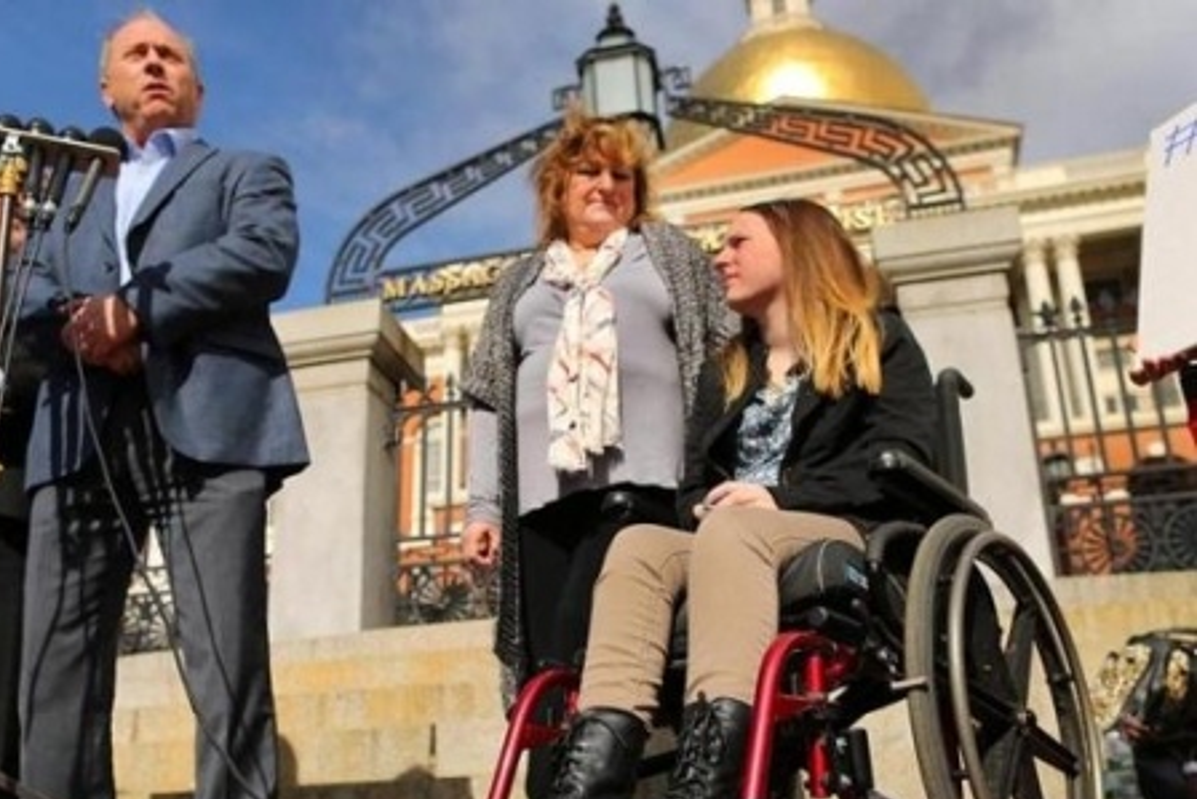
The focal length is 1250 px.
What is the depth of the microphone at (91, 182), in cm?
226.1
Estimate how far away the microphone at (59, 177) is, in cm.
224.4
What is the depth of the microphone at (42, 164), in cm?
222.1
